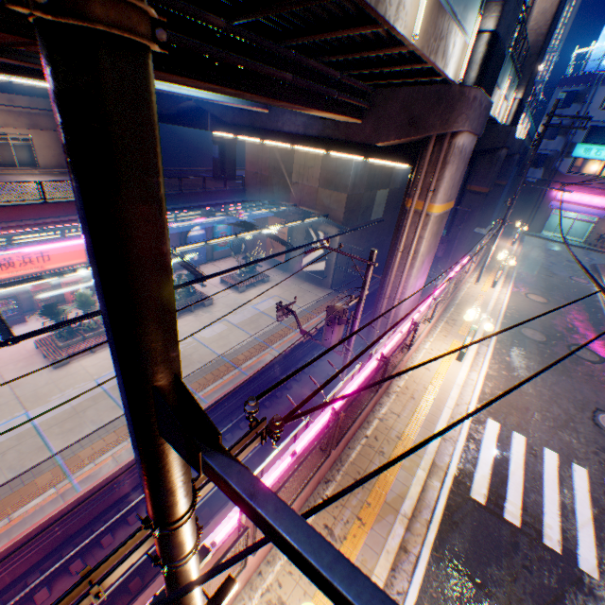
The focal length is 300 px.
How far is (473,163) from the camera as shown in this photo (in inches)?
941

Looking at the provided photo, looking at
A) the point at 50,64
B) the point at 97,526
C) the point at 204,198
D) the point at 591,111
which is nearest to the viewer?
the point at 50,64

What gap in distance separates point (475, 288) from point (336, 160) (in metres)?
15.0

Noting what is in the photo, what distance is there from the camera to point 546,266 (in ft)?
84.9

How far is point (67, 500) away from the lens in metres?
11.5

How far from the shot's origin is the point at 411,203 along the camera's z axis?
13375 mm

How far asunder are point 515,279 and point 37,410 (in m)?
30.0

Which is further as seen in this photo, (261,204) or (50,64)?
(261,204)

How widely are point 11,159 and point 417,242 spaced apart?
145ft

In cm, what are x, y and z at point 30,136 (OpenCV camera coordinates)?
(-2931, -1789, 3262)

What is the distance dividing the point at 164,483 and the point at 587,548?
399 inches

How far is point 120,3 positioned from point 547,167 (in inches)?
1818

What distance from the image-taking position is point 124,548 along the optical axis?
63.7 inches

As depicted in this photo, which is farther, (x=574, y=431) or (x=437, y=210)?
(x=437, y=210)

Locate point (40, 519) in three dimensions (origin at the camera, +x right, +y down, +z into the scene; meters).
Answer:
(-9.42, 7.79, 10.86)

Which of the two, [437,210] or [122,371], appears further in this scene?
[437,210]

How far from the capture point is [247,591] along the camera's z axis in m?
5.30

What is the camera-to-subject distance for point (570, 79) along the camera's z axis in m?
32.1

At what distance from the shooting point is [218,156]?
39.0 m

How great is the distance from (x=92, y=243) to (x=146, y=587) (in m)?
14.6

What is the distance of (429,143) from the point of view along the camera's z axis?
12203 mm

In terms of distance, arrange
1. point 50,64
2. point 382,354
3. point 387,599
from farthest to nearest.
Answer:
1. point 382,354
2. point 387,599
3. point 50,64

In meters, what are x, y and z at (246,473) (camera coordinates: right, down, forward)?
(-0.17, 0.52, 0.93)
